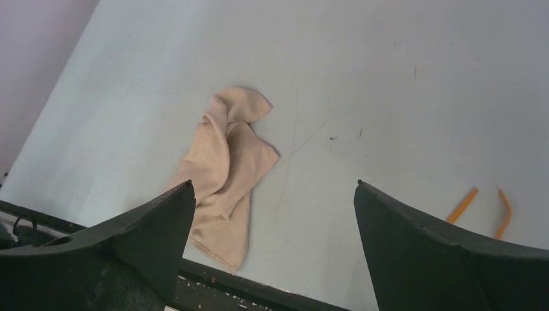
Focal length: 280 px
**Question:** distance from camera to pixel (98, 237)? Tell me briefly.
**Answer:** The camera is separated from pixel (98, 237) by 0.077 meters.

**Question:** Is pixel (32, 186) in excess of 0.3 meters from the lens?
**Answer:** yes

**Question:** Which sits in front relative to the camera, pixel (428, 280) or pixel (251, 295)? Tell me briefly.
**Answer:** Between pixel (428, 280) and pixel (251, 295), the one more in the foreground is pixel (428, 280).

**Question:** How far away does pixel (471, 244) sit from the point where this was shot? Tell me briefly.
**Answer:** The range from the camera to pixel (471, 244) is 0.070 meters.

